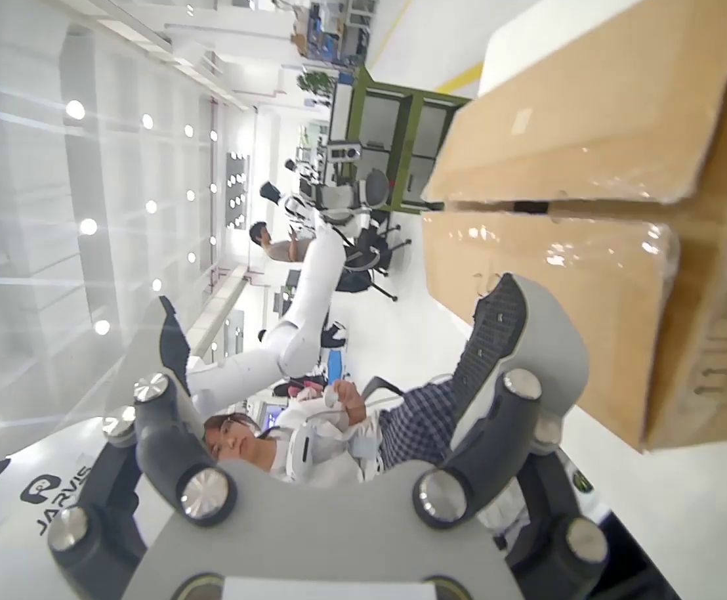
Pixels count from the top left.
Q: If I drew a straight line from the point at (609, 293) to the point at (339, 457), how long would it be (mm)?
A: 1092 millimeters.
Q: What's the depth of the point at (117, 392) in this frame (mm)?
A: 80 millimeters.
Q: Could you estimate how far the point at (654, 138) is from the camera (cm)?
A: 14.4 centimeters.
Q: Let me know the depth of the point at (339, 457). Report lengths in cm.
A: 109.6 centimeters.
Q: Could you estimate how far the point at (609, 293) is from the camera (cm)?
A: 17.7 centimeters.
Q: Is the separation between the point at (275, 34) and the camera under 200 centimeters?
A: No.
